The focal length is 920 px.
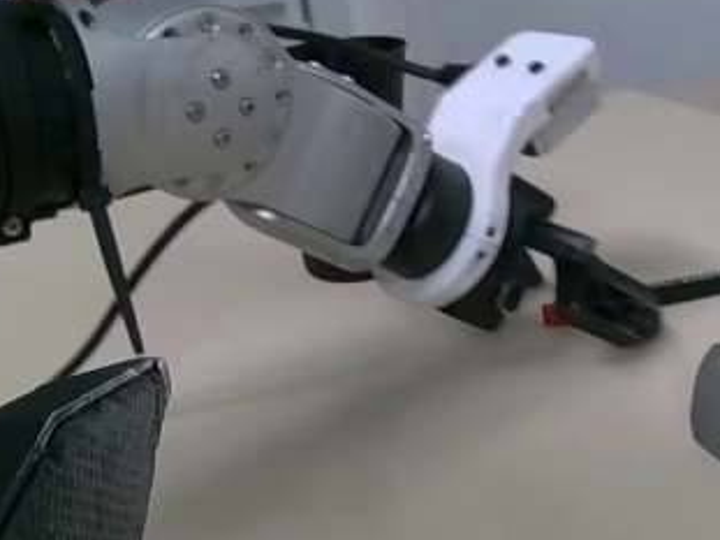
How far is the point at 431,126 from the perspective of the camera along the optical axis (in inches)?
14.62

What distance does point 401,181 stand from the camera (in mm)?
319

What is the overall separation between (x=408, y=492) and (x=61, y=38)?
0.177 meters

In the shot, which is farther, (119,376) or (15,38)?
(15,38)

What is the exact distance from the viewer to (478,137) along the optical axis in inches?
13.93

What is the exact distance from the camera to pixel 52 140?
0.249 metres

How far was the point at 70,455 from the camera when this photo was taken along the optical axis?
0.075m

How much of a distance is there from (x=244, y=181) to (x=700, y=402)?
0.555ft

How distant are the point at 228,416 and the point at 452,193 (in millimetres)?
129

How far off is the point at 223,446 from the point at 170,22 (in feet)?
0.538

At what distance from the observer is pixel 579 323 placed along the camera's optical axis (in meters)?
0.375

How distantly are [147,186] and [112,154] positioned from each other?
1.9cm

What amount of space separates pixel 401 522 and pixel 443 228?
0.108 m

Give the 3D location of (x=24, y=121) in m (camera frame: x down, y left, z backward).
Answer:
(-0.038, 0.086, -0.242)

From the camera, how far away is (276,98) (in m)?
0.284

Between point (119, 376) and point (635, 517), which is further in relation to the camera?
point (635, 517)

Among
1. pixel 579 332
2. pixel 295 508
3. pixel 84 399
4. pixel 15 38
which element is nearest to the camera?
pixel 84 399

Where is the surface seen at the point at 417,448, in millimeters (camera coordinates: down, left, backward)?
(66, -22, -333)

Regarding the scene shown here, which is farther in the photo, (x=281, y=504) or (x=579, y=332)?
(x=579, y=332)

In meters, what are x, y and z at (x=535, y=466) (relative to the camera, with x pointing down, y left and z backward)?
(0.068, -0.061, -0.313)

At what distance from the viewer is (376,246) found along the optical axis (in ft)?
1.057

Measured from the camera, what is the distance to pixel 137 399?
0.092 m

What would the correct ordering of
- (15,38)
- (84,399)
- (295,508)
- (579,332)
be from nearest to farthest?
(84,399)
(15,38)
(295,508)
(579,332)
